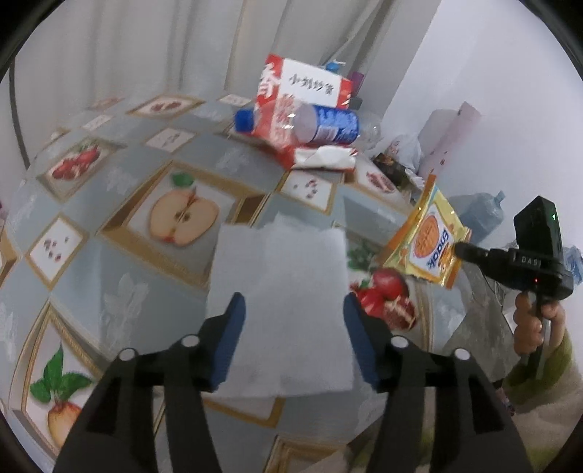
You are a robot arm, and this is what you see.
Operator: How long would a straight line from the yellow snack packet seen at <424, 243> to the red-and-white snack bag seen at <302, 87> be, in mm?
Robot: Approximately 276 mm.
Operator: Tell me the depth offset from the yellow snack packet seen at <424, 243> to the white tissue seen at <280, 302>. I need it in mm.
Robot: Approximately -33 mm.
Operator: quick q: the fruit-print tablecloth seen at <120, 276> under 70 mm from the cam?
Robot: No.
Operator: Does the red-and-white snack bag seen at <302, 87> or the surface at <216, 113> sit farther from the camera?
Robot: The surface at <216, 113>.
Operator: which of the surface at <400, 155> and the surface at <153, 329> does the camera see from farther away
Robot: The surface at <400, 155>.
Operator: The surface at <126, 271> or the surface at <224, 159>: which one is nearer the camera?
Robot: The surface at <126, 271>.
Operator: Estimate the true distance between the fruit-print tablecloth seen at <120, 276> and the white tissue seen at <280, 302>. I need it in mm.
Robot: Approximately 132 mm.
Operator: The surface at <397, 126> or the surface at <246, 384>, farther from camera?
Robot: The surface at <397, 126>.
